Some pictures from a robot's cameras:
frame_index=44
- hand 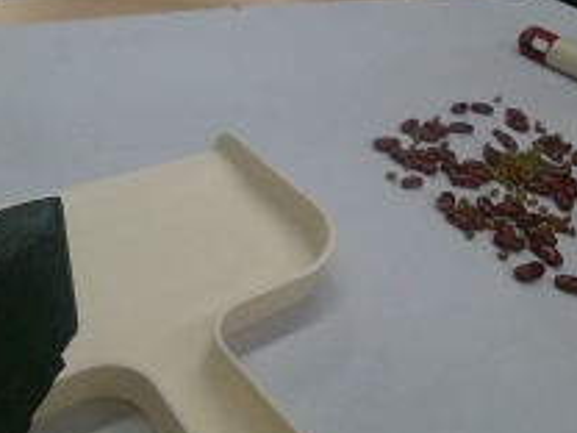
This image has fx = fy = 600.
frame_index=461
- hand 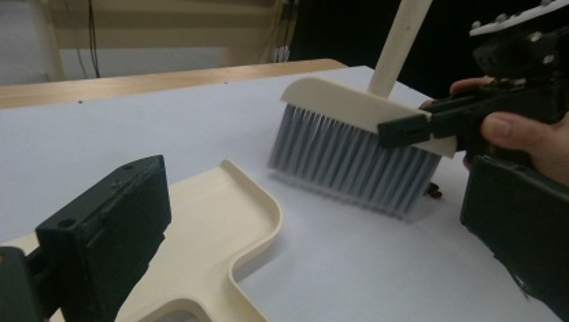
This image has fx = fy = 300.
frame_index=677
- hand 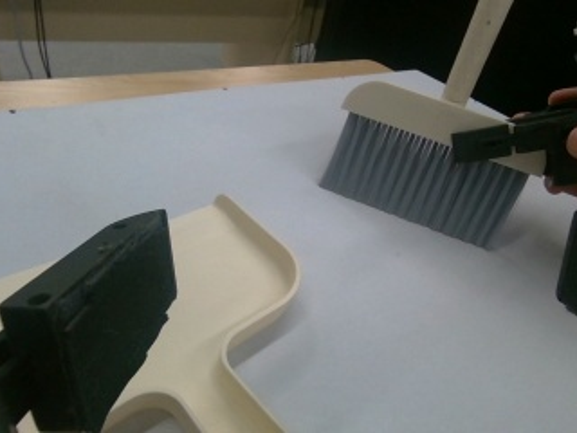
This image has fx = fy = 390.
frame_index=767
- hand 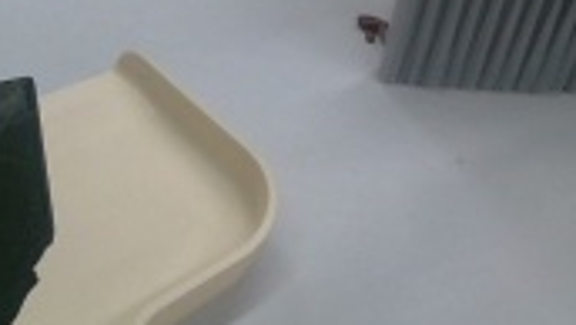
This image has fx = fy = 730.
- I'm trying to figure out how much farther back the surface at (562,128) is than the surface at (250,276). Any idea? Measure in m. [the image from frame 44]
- 0.158 m
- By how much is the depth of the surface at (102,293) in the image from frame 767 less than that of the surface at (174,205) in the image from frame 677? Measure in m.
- 0.070 m
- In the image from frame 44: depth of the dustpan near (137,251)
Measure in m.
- 0.232 m
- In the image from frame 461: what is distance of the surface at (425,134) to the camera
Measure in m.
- 0.245 m
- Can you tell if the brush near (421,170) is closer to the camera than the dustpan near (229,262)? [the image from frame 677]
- no
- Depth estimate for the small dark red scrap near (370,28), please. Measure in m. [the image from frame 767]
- 0.341 m
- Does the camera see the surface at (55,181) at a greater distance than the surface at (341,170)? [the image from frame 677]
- no
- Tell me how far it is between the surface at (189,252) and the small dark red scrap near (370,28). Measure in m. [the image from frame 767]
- 0.162 m
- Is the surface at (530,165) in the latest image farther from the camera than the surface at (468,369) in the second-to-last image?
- yes
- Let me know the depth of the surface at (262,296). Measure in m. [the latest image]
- 0.224 m
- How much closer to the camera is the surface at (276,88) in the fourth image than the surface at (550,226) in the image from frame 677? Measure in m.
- 0.054 m
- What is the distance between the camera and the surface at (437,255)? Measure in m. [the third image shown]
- 0.289 m
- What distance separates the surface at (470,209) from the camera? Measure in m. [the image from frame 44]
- 0.291 m
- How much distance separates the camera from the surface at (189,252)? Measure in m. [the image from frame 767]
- 0.227 m
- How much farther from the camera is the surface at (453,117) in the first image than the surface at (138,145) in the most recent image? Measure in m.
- 0.122 m
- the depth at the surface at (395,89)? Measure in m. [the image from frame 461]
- 0.615 m
